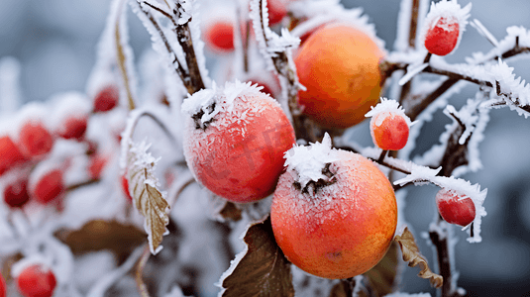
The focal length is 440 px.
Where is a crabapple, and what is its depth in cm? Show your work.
Position in the image: (333, 211)
Edges: (306, 147), (358, 273)
Size in pixels = √((358 - 306)² + (273 - 147)²) = 136 px
Physical size ≈ 3.1 cm
Distance = focal length × physical size / size in pixels = 440 × 3.1 / 136 = 10.0 cm
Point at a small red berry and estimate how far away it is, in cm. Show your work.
Position in the image: (388, 125)
Edges: (382, 98), (394, 149)
Size in pixels = √((394 - 382)² + (149 - 98)²) = 52 px
Physical size ≈ 1.2 cm
Distance = focal length × physical size / size in pixels = 440 × 1.2 / 52 = 10.2 cm
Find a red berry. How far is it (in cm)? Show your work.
Position in the image: (237, 142)
Edges: (220, 89), (255, 200)
Size in pixels = √((255 - 220)² + (200 - 89)²) = 116 px
Physical size ≈ 2.8 cm
Distance = focal length × physical size / size in pixels = 440 × 2.8 / 116 = 10.6 cm
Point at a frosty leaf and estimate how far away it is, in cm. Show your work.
Position in the image: (148, 193)
Edges: (134, 144), (160, 248)
Size in pixels = √((160 - 134)² + (248 - 144)²) = 107 px
Physical size ≈ 2.8 cm
Distance = focal length × physical size / size in pixels = 440 × 2.8 / 107 = 11.5 cm
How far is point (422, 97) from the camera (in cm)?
13.6
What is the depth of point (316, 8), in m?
0.15
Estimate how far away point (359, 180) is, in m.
0.10
